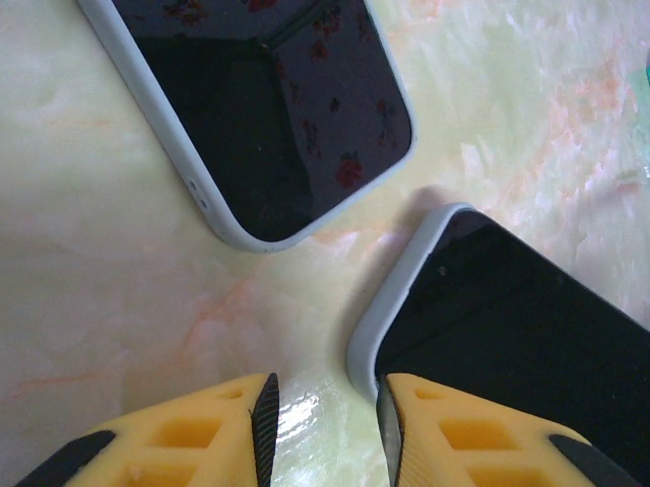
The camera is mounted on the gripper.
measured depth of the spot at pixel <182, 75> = 8.2 centimetres
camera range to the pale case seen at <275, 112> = 9.5 centimetres
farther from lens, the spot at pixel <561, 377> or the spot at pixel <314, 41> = the spot at pixel <561, 377>
